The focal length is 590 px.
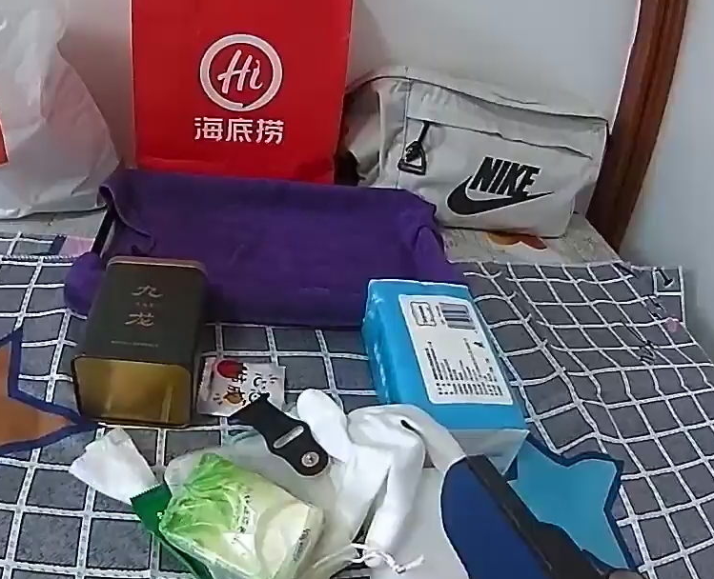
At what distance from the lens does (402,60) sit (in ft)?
2.402

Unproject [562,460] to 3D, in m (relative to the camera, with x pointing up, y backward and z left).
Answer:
(-0.129, -0.427, -0.167)

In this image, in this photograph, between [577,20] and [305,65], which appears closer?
[305,65]

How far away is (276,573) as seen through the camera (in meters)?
0.268

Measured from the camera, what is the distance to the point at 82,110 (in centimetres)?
53.1

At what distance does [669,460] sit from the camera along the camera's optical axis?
455 millimetres

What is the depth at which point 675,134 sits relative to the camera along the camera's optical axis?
2.555 ft

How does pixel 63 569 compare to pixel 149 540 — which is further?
pixel 149 540

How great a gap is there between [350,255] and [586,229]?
0.411 meters

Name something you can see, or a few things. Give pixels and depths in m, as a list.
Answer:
- white drawstring pouch [414, 570]: 0.300 m
- blue tissue pack [442, 361]: 0.410 m
- grey Nike bag [480, 156]: 0.669 m
- green wet-wipe pack [244, 528]: 0.277 m
- red paper bag [242, 70]: 0.571 m
- dark tea tin [142, 342]: 0.357 m

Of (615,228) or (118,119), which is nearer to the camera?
(118,119)

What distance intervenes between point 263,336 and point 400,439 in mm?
194

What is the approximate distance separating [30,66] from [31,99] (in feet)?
0.105

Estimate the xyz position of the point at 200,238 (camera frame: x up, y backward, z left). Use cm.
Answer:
(5.2, -57.7, 15.7)

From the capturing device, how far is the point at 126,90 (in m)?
0.655

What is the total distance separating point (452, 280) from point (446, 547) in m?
0.282

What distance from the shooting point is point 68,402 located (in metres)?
0.373

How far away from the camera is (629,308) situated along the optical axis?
25.52 inches
